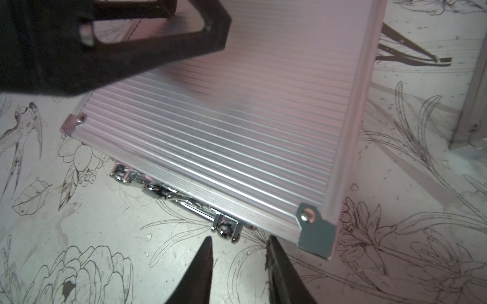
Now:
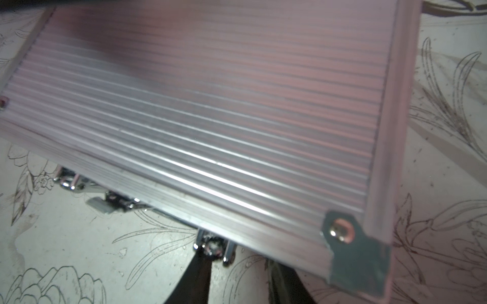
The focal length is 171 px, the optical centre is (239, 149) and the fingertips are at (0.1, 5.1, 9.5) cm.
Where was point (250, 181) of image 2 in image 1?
[253, 182]
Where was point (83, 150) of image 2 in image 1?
[141, 155]
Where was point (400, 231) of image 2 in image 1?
[371, 233]
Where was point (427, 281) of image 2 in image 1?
[389, 273]
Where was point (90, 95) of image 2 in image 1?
[145, 115]
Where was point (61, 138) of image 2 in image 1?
[125, 145]
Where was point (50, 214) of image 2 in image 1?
[91, 203]
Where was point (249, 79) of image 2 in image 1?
[257, 112]
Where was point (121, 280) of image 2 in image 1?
[146, 259]
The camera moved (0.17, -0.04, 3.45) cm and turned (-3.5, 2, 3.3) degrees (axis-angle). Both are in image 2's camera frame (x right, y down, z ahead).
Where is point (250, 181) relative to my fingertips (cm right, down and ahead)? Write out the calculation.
Match in image 1: (253, 182)
Lens distortion: small, but non-square pixels can throw off triangulation
Depth by eye ≈ 6.1 cm
Right of the camera = (x - centre x) * depth / focal length = (250 - 239) * 6.1 / 171 = 0.4 cm
Down from the camera = (y - centre y) * depth / focal length = (181 - 149) * 6.1 / 171 = 1.1 cm
From the fingertips = (right, down, depth) - fingertips = (0.4, 1.1, 6.1) - (0.1, 5.1, 9.5) = (0.3, -4.0, -3.4) cm
Between the fingers? no
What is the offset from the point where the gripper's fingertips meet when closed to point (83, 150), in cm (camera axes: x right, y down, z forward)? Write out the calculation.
Match in image 1: (141, 155)
Lens distortion: small
Without the rotation = (141, 155) rotated by (3.5, -2, -3.3) degrees = (133, 150)
Disparity in x = 133 - 83 = 50 px
Pixels from centre = 133 - 239 = -106 px
Depth = (focal length * move right - pixels from centre * move ahead) / disparity = (171 * 0.17 - (-106) * 3.45) / 50 = (29.07 - (-365.7)) / 50 = 394.77 / 50 = 7.9 cm
Right of the camera = (x - centre x) * depth / focal length = (83 - 239) * 7.9 / 171 = -7.2 cm
Down from the camera = (y - centre y) * depth / focal length = (150 - 149) * 7.9 / 171 = 0.0 cm
From the fingertips = (right, down, depth) - fingertips = (-7.2, 0.0, 7.9) - (0.1, 5.1, 9.5) = (-7.3, -5.1, -1.6) cm
Between the fingers? no
